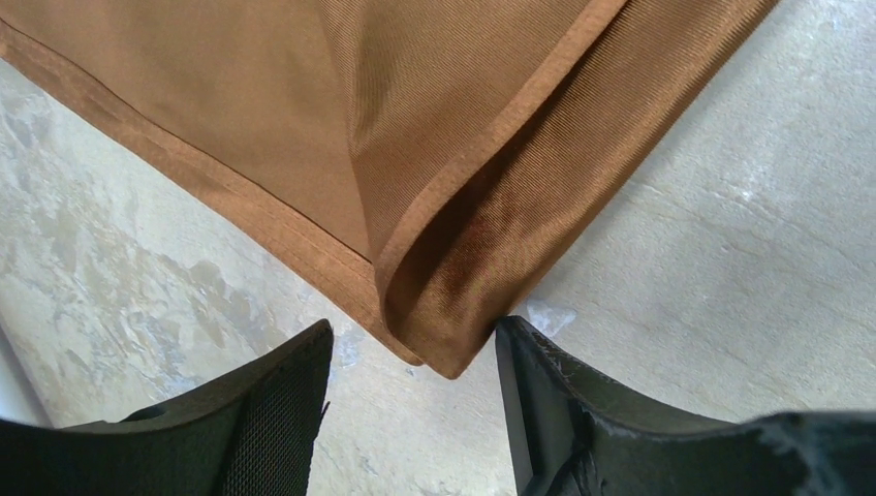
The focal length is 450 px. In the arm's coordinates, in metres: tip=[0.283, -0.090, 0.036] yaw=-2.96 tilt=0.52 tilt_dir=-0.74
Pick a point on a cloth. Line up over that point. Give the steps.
Cloth: at (411, 136)
Where the gripper would land: (421, 326)
Gap right in the picture ≈ -0.005 m
Gap up in the picture ≈ 0.061 m
Picture right, in the arm's axes = (cos(yaw), sin(yaw)) = (cos(-2.96), sin(-2.96)) = (-0.984, -0.181)
Picture up, in the arm's axes = (-sin(yaw), cos(yaw)) = (0.181, -0.984)
Move = gap right × picture right + gap up × picture up = -0.005 × (-0.984, -0.181) + 0.061 × (0.181, -0.984) = (0.016, -0.059) m
Target = tip + move = (0.283, -0.090) + (0.016, -0.059) = (0.299, -0.149) m
Length of the move = √(0.016² + (-0.059)²) = 0.061 m
Already lined up (within 0.02 m)? 0.061 ≥ 0.02, so no
